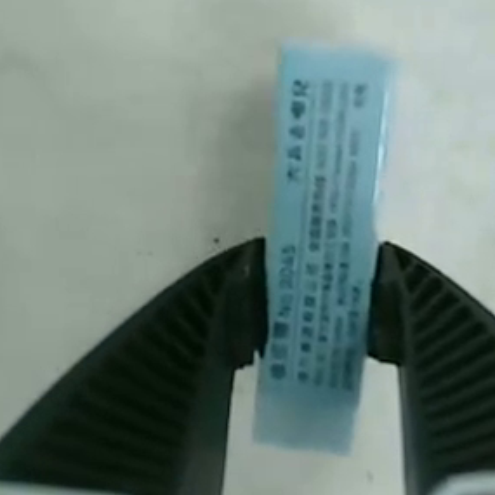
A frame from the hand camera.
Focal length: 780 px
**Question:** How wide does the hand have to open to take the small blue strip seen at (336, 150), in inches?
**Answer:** Probably around 0.7in.

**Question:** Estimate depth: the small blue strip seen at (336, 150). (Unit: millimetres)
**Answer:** I'd say 119mm.

